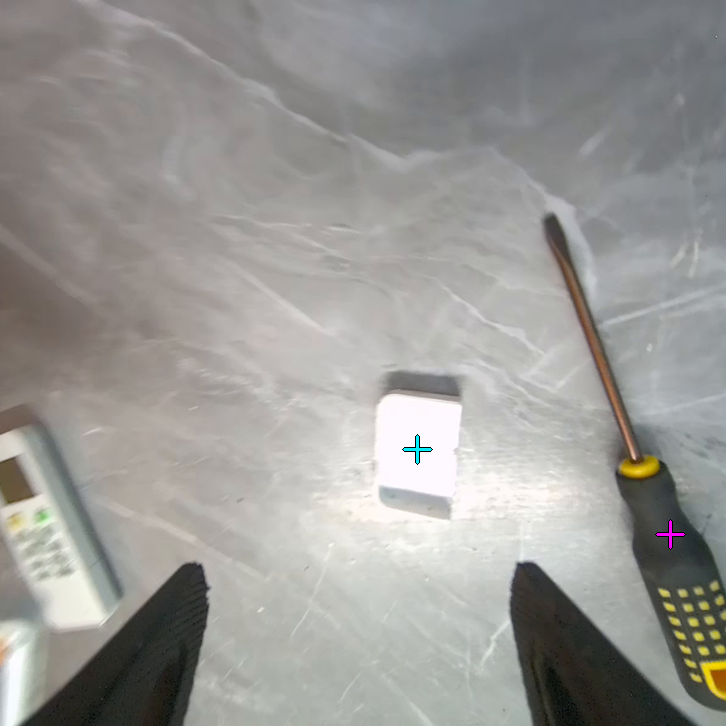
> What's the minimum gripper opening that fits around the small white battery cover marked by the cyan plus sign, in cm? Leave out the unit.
3.8
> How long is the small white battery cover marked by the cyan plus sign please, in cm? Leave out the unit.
5.8
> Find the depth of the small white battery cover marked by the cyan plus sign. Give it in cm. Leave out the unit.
19.3
